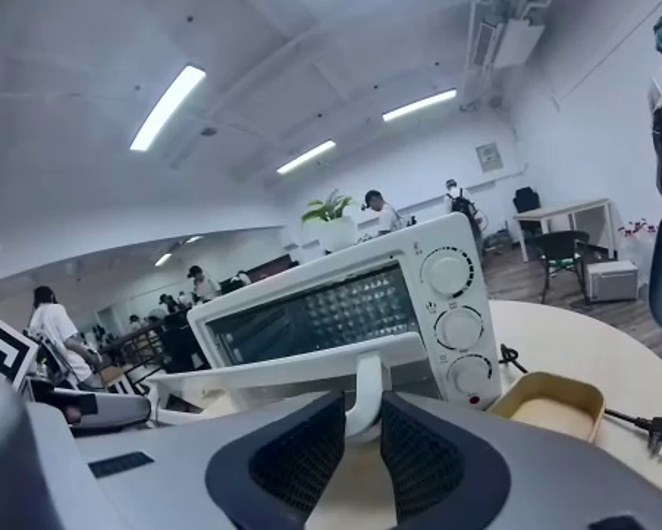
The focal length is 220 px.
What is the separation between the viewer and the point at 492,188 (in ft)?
11.74

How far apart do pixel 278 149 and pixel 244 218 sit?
150.7 cm

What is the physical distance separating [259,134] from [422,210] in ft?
10.86

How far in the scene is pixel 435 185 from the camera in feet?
13.12

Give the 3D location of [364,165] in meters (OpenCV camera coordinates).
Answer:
(0.664, -2.109, 4.457)

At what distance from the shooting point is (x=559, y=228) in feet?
7.48

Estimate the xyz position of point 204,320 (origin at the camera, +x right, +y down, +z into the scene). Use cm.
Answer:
(-19.9, 8.4, 32.6)

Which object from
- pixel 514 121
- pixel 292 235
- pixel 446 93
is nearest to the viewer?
pixel 446 93

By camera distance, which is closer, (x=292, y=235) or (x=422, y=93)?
(x=422, y=93)

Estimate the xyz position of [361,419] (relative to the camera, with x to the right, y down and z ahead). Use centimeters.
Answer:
(1.4, 7.8, 9.6)

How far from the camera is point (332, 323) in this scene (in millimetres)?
532

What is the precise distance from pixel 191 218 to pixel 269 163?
192.0cm

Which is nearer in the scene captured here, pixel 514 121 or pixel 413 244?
pixel 413 244

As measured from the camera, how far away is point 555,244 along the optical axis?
1.23m

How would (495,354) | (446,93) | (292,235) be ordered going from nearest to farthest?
(495,354)
(446,93)
(292,235)

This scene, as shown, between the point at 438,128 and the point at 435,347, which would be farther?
the point at 438,128

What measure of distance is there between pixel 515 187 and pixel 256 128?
15.923 ft

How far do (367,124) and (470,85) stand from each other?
1986 mm

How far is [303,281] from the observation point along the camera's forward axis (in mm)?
254

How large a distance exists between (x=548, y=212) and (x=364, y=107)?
331.0 centimetres

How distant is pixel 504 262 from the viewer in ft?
9.94

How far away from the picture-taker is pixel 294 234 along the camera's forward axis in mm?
5368

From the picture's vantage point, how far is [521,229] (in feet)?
9.17
